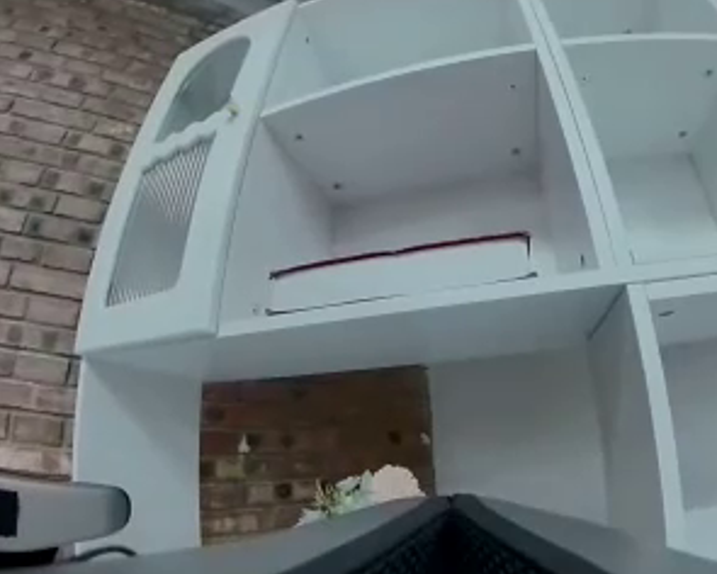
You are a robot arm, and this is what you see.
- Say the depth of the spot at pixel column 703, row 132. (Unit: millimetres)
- about 404 millimetres
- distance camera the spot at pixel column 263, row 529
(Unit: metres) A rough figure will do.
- about 0.75 metres
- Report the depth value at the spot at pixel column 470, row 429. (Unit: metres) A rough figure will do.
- about 0.94 metres
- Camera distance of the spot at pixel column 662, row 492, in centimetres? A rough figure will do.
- about 18 centimetres
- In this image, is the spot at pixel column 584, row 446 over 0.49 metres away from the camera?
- yes
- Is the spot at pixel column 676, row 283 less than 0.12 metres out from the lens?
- no
